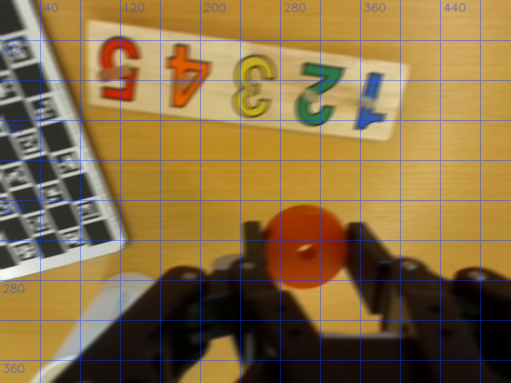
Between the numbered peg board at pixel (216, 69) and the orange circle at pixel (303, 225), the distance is 146 millimeters.
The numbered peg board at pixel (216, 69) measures 53 millimeters across.
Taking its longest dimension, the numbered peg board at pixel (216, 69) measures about 214 millimeters.
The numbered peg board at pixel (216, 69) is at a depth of 261 millimeters.
